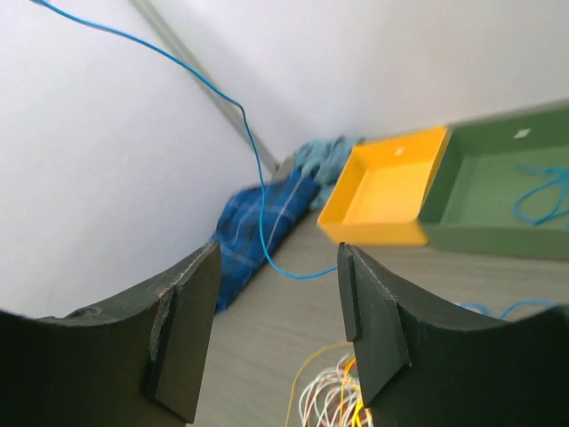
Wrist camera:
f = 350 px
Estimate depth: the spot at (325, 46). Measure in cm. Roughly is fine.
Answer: The spot at (325, 46) sits about 67 centimetres away.
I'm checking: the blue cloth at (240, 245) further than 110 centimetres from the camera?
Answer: no
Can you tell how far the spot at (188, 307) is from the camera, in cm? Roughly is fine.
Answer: About 10 centimetres.
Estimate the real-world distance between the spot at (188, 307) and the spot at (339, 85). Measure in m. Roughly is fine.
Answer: The distance is about 0.71 metres.
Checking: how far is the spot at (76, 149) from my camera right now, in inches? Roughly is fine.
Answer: Around 28 inches.
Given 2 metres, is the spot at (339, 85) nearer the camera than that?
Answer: yes
